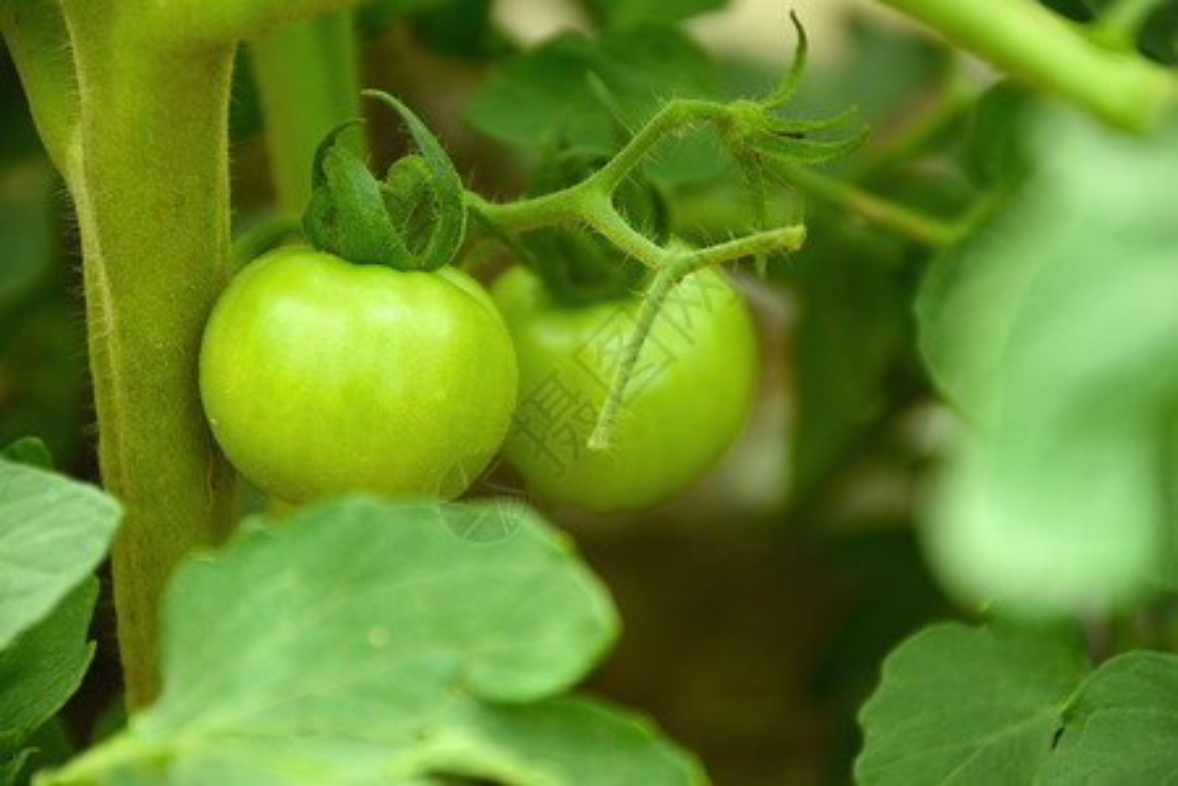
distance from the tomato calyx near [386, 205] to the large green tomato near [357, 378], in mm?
Approximately 41 millimeters.
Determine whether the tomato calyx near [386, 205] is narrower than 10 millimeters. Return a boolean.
false
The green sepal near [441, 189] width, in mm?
roughly 6 millimeters
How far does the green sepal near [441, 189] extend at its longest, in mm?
Best guess, 33 millimeters.
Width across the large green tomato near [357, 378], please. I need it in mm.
I'd say 59 millimeters.
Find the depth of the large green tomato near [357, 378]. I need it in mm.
428 millimeters from the camera.
